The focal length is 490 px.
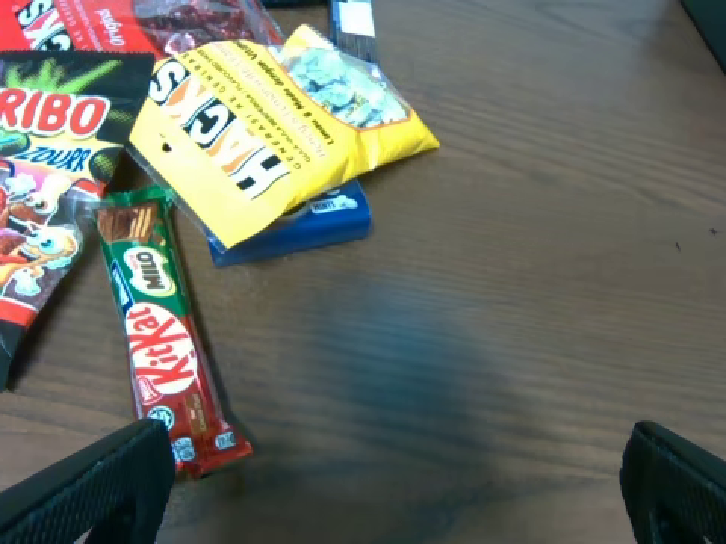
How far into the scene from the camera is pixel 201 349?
0.196 m

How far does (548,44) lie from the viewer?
416 millimetres

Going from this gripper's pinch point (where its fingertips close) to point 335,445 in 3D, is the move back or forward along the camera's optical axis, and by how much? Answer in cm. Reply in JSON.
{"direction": "forward", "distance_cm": 10.4}

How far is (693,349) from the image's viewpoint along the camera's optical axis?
0.828ft

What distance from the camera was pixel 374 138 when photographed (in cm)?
25.4

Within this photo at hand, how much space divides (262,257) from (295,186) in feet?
0.154

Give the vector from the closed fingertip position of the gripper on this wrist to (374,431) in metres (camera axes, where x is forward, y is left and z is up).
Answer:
(0.109, 0.000, -0.033)

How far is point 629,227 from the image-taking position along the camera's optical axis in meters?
0.299

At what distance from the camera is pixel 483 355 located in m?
0.232

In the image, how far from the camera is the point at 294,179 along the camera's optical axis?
0.695ft

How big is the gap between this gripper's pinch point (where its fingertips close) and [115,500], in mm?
47

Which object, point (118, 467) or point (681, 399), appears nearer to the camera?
point (118, 467)

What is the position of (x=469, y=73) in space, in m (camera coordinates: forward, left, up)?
(0.369, -0.082, 0.151)

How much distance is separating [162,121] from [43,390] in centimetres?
12.2

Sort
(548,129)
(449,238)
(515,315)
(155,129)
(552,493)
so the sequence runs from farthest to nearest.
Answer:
(548,129) > (449,238) > (515,315) > (155,129) > (552,493)

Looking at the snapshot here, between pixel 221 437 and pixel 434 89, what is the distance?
274 mm

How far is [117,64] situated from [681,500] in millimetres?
276

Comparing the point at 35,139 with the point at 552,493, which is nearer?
the point at 552,493

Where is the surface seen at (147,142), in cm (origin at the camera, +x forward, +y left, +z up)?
(22.4, 9.5, 5.8)

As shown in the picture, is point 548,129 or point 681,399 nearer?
point 681,399

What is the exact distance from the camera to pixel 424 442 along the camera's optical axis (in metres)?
0.205

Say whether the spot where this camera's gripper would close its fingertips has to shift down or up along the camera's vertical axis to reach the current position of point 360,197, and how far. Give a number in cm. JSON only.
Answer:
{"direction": "up", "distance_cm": 7.1}

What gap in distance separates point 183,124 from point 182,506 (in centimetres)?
15.7

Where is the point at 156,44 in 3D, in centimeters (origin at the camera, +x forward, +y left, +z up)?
(25.9, 10.6, 11.7)

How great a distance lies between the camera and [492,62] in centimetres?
38.3

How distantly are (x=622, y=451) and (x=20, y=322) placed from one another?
256 millimetres

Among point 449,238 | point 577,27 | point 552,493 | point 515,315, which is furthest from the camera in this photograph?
point 577,27
